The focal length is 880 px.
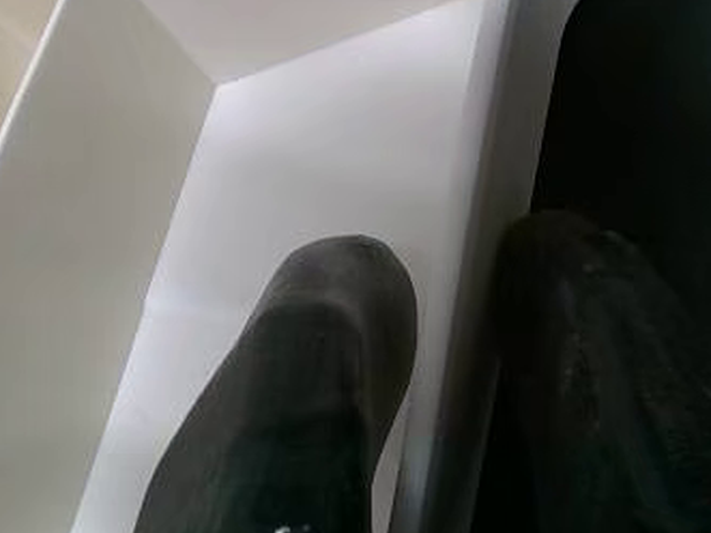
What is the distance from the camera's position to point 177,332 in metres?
0.139

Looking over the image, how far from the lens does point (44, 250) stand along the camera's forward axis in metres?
0.127

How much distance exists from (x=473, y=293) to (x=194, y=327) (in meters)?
0.062

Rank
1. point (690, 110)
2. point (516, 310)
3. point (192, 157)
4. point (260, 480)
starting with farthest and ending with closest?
point (192, 157)
point (690, 110)
point (516, 310)
point (260, 480)

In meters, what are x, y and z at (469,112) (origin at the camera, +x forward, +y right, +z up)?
(0.090, 0.012, 0.016)

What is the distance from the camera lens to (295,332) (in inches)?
2.85

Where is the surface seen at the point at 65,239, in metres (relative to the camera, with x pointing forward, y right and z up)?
(0.130, -0.043, 0.004)

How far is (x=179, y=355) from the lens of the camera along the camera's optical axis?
0.449ft

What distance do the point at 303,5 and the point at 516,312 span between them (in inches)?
3.08

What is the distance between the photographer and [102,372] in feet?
0.448

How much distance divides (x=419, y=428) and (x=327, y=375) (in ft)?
0.061

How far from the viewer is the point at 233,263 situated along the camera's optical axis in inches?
5.51

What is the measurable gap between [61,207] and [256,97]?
41 mm

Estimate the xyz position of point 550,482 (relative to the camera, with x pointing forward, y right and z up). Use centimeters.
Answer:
(6.9, 1.5, -1.7)

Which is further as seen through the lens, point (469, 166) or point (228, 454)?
point (469, 166)

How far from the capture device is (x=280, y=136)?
14.7cm

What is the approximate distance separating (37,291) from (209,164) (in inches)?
1.51

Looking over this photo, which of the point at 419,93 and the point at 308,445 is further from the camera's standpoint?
the point at 419,93

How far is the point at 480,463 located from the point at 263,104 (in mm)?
78

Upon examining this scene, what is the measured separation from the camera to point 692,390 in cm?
6.2

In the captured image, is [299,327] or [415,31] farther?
[415,31]

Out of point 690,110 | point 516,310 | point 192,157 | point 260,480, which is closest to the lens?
point 260,480

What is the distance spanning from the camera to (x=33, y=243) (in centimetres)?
12.5
